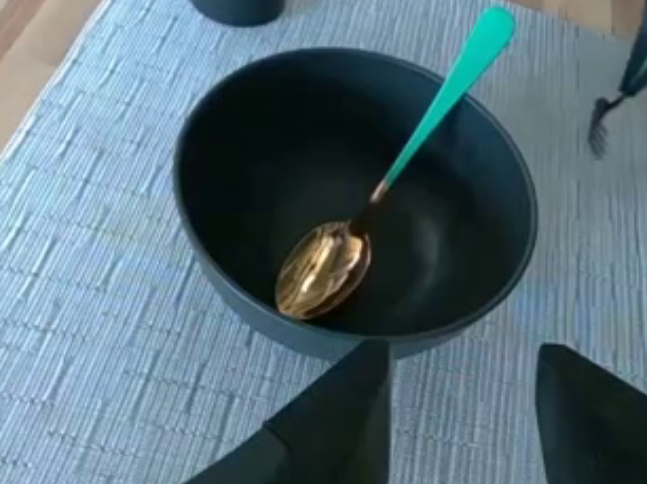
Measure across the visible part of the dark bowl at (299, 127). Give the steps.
Actual span ≈ 15.1 cm
Edge pixels: (179, 208), (534, 197)
Span in pixels = √((534 - 179)² + (208 - 197)²) = 355 px
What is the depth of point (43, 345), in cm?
29.5
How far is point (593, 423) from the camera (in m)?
0.081
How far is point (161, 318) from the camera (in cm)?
31.4
